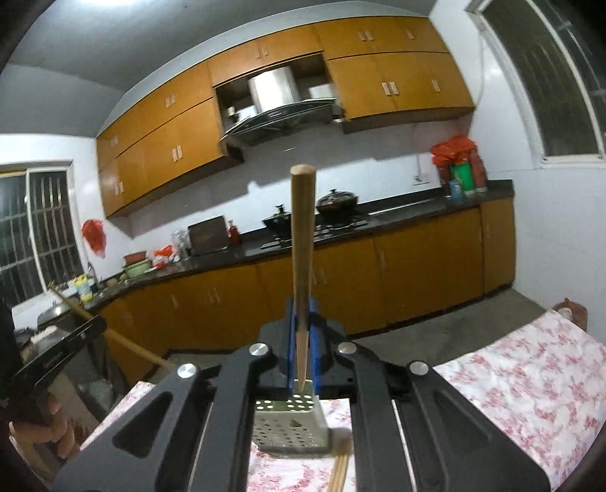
depth reading for the holder at 291,431: 0.26 m
measured depth of the spot at 469,340: 1.07 m
the spot at 117,205 observed depth: 1.77 m
camera depth of the spot at 241,301: 1.55 m
the spot at 467,232 z-depth: 1.26 m
the spot at 200,330 depth estimate: 1.67 m
